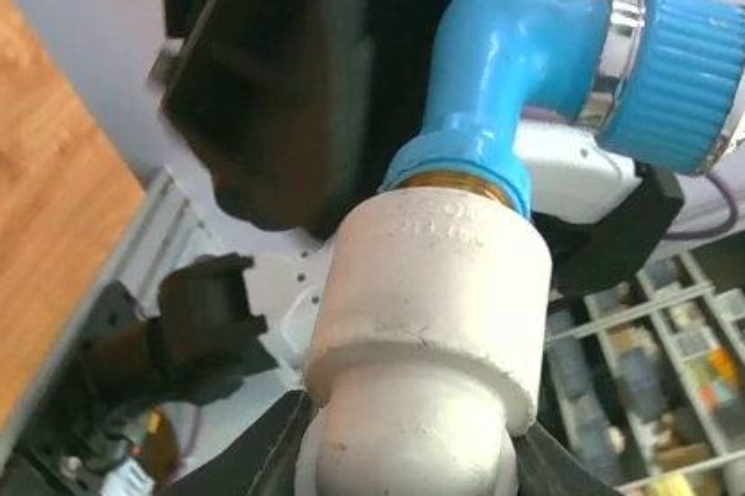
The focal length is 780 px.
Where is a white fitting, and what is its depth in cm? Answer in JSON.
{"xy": [425, 366], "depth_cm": 11.2}
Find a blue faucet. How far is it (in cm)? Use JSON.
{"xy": [530, 38], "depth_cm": 16.0}
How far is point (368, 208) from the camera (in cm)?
12.5
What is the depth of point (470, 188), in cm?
13.1
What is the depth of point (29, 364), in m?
0.513
